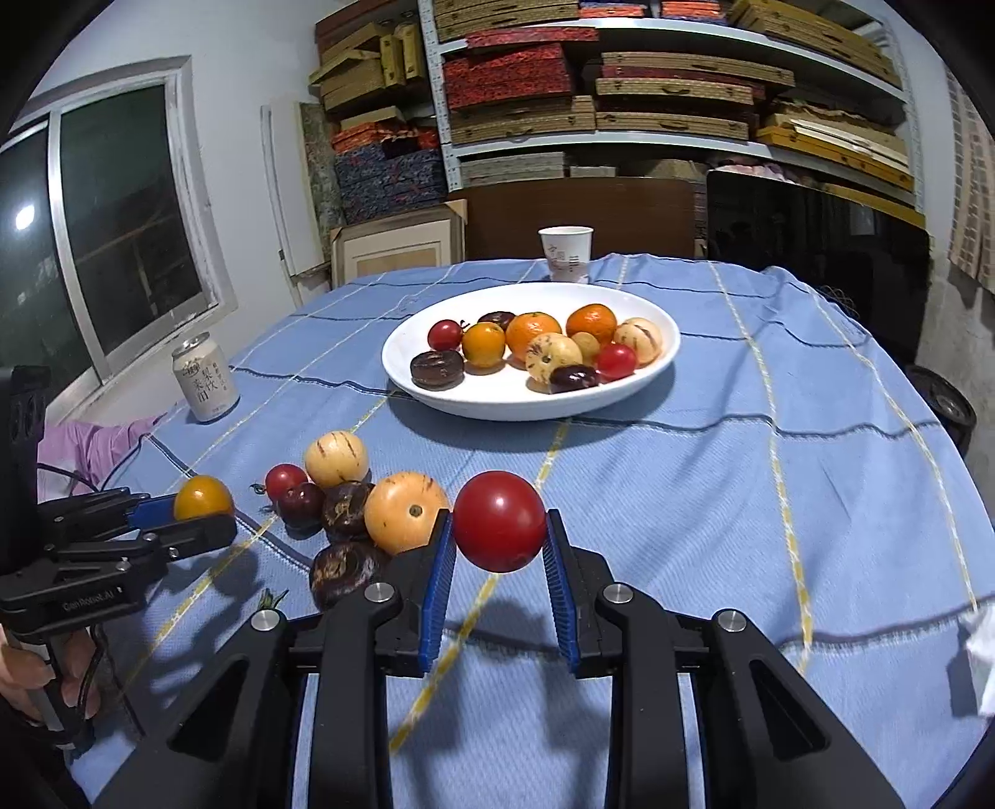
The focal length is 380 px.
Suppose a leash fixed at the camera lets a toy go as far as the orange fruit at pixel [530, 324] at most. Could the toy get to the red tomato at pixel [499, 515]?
yes
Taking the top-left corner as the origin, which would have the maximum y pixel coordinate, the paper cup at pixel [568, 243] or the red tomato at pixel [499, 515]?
the red tomato
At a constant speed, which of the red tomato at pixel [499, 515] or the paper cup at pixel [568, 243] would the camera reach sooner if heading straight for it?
the red tomato
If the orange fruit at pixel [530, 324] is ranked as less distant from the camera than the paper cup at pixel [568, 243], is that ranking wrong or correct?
correct
